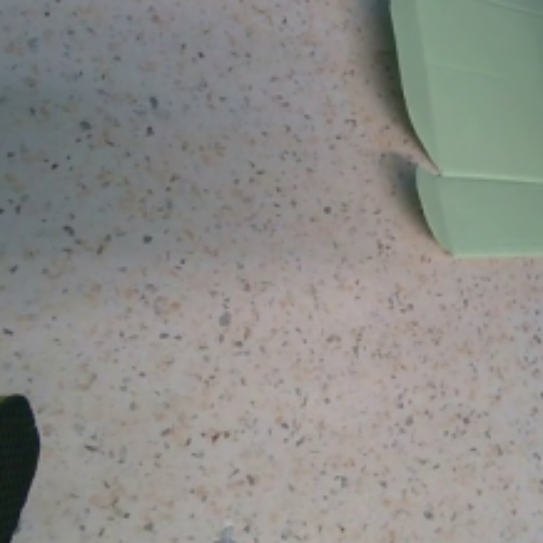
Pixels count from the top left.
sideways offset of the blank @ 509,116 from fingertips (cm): right by 10.4
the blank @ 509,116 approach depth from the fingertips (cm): 22.9
